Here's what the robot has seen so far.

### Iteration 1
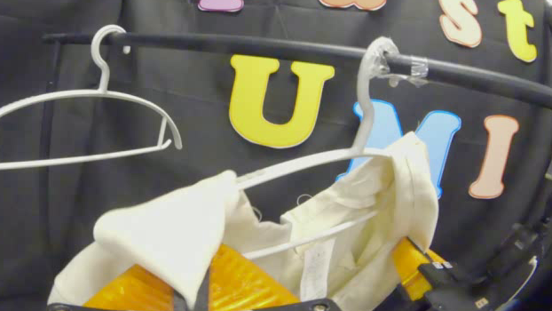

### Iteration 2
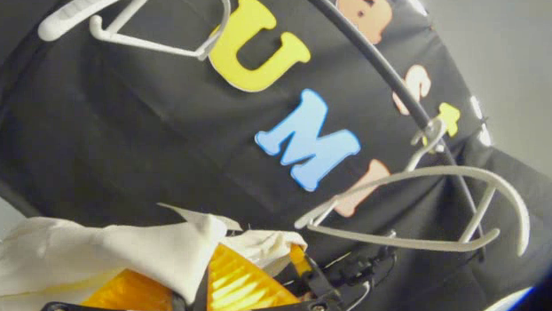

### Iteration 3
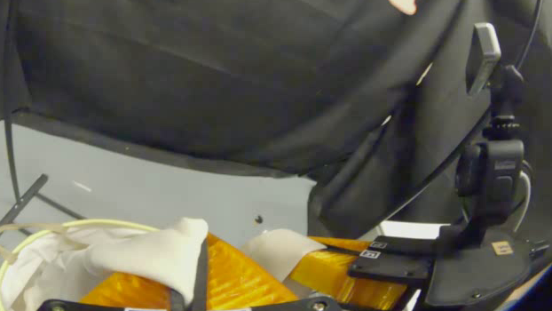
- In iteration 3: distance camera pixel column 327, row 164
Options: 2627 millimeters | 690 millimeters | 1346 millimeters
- 1346 millimeters
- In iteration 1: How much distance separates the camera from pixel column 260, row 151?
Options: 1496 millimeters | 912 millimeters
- 912 millimeters
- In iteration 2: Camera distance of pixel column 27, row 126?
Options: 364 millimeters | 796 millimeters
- 796 millimeters
